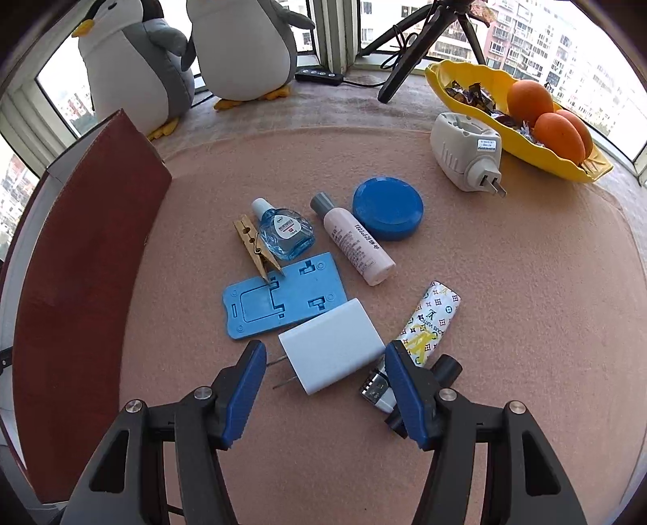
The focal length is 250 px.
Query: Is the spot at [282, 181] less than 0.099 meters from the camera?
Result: no
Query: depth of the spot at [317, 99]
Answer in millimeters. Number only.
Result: 244
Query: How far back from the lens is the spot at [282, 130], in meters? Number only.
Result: 0.219
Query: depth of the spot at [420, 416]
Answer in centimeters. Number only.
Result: 6.7
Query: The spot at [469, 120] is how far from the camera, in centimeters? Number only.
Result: 15.5
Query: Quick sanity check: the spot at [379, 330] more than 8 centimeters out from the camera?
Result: yes
